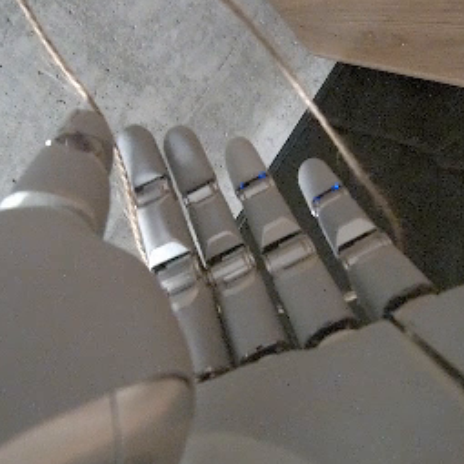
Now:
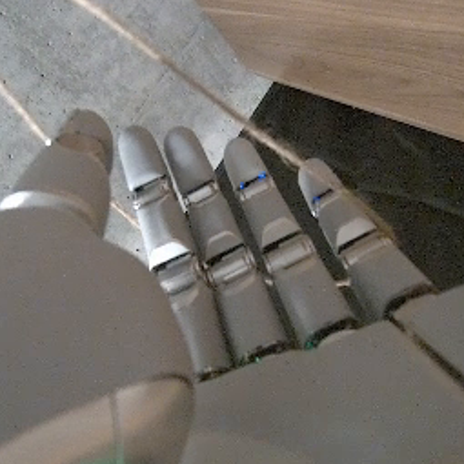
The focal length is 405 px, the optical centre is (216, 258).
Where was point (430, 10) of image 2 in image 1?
out of view
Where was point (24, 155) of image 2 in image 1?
hidden
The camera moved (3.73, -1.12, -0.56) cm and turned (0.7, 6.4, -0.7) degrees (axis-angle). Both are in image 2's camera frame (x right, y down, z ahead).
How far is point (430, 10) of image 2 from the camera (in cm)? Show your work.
Same point in image 1: out of view, so can't triangulate
Depth by eye: about 37.3 cm
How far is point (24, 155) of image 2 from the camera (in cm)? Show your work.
Same point in image 1: hidden, so can't triangulate
Depth by eye: about 82.7 cm
